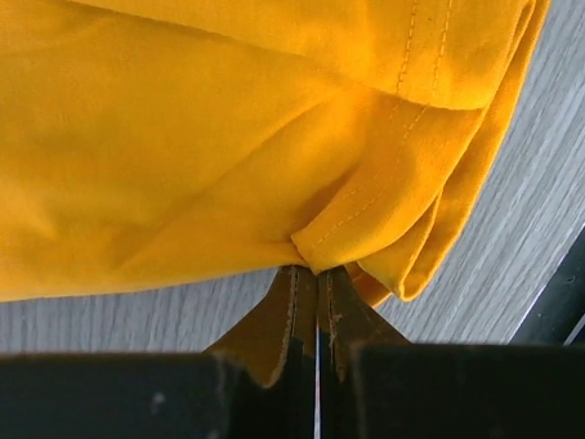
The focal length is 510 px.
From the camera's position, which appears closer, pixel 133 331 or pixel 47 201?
pixel 47 201

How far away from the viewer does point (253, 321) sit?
3.73 inches

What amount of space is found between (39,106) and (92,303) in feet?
0.206

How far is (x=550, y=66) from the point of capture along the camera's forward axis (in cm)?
12.9

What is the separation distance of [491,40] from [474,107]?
0.015 metres

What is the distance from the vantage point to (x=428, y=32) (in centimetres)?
10.6

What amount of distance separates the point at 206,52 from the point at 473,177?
7.4cm

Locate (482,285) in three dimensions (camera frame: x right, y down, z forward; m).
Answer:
(0.065, 0.022, 0.169)

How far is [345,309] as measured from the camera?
99 mm

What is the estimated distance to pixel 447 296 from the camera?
0.170 m

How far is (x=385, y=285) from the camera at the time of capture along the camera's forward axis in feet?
0.450

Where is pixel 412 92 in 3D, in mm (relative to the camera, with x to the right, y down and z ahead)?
(28, -29, 114)

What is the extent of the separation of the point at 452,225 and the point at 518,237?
1.45 inches

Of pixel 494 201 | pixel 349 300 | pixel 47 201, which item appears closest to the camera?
pixel 349 300

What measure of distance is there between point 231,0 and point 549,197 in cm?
11.1

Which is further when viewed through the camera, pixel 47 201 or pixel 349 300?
pixel 47 201

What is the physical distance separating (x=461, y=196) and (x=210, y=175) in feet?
0.218

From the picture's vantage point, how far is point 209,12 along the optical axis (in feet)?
0.352

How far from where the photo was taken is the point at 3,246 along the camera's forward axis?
0.130 meters

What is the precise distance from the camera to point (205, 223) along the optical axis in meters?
0.137

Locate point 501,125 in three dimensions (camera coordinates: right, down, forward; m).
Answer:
(0.053, -0.024, 0.124)

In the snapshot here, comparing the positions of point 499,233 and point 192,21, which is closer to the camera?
point 192,21

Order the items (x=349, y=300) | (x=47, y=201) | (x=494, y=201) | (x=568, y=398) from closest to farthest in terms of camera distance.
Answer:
(x=568, y=398), (x=349, y=300), (x=47, y=201), (x=494, y=201)
